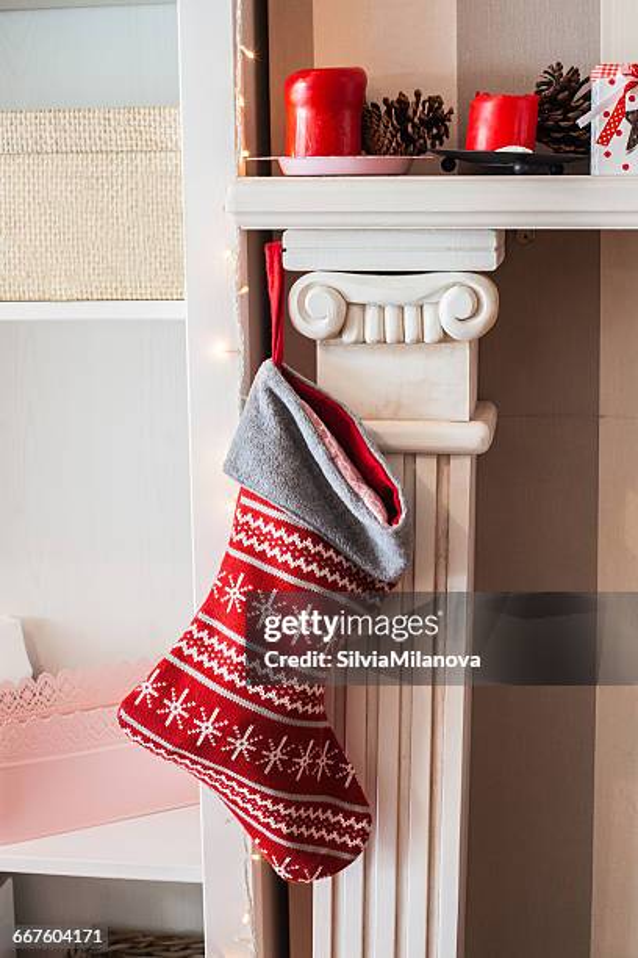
Question: the depth at the red pillar candle @ [324, 111]? Reply in plain English.
Answer: Maybe 145 cm.

Question: At what distance from the camera does the red ribbon loop @ [275, 296] appear? Reply in plain English.
Answer: I'd estimate 148 cm.

Question: Checking: how far is the pine cone @ [563, 110] from the white ceramic dish @ [344, 166]? Reply in plain English.
Answer: My estimate is 22 cm.

Question: The white ceramic dish @ [344, 166] is how far from the camera? Reply in plain English.
Answer: I'd say 144 cm.

Question: What's the z-distance of the pine cone @ [563, 110] from the camera? Reply in plain English.
Answer: The pine cone @ [563, 110] sits about 153 cm away.

